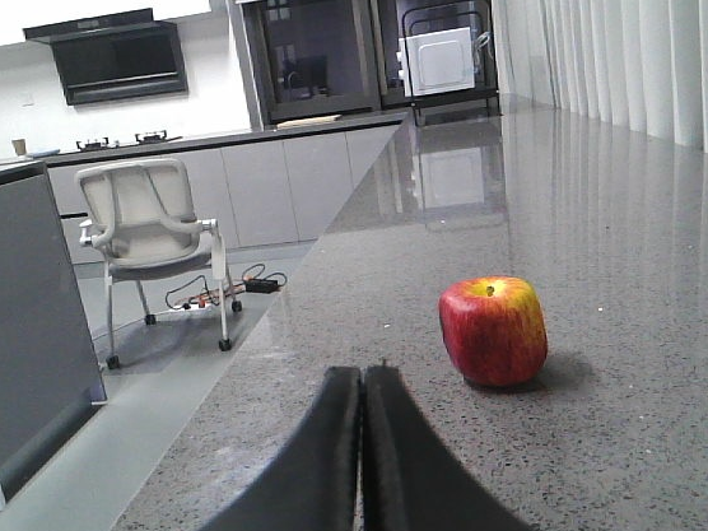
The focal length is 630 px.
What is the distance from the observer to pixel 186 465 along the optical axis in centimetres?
38.2

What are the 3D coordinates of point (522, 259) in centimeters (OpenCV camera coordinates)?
(18.3, -0.7, 68.1)

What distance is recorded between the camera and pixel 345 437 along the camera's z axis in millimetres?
90

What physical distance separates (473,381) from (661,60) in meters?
1.16

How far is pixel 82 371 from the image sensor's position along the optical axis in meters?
2.35

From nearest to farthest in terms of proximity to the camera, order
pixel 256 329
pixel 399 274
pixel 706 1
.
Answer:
1. pixel 256 329
2. pixel 399 274
3. pixel 706 1

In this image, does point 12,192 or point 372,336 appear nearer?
point 372,336

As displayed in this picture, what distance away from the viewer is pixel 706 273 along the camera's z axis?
56.0cm

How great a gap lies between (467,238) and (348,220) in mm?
280

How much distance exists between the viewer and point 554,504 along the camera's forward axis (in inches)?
11.73

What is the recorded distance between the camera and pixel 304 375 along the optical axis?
1.565 feet

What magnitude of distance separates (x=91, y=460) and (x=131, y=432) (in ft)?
0.55

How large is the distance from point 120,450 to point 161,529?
1.95 m

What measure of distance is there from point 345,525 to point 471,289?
0.36m

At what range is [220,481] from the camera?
0.36m

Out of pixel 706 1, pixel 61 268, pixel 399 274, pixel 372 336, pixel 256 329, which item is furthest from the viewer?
pixel 61 268

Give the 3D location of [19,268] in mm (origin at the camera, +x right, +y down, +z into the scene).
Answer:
(-1069, 7, 2047)

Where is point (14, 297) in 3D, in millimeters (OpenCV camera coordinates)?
(-1065, 100, 2011)

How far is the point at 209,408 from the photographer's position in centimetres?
45.0

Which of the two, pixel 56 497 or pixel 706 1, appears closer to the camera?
pixel 706 1

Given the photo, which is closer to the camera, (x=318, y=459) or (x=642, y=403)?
(x=318, y=459)

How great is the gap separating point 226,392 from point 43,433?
6.342 ft

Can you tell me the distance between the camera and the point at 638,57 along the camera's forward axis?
56.73 inches
